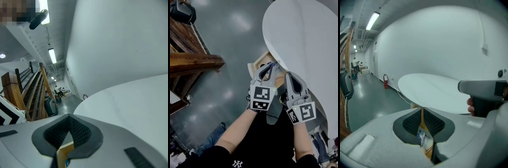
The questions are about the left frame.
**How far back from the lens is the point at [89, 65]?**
1164 mm

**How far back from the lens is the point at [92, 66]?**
1082 mm

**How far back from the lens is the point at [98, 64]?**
924 mm

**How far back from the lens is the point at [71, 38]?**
1326 mm

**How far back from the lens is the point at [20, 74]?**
1981 mm

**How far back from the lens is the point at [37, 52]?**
1598 mm

